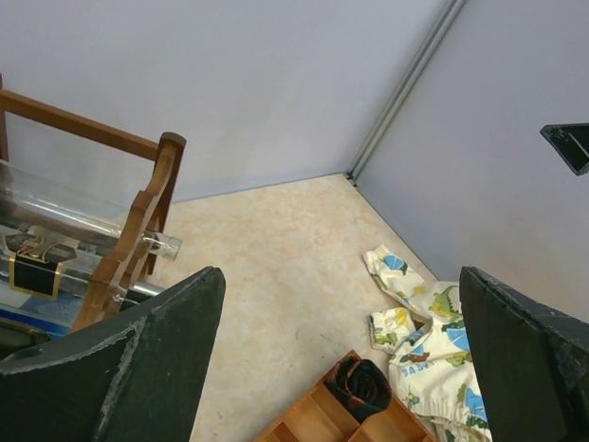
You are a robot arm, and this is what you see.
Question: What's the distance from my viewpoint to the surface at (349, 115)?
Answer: Roughly 96.9 cm.

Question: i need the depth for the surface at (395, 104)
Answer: Roughly 101.3 cm.

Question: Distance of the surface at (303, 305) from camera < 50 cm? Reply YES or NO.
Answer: NO.

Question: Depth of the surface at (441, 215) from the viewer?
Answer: Roughly 99.7 cm.

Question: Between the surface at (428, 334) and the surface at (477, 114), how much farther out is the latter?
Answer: Roughly 14.3 cm.

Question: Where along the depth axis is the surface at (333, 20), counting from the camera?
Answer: Roughly 72.8 cm.

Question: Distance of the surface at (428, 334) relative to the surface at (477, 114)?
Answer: Roughly 50.0 cm.

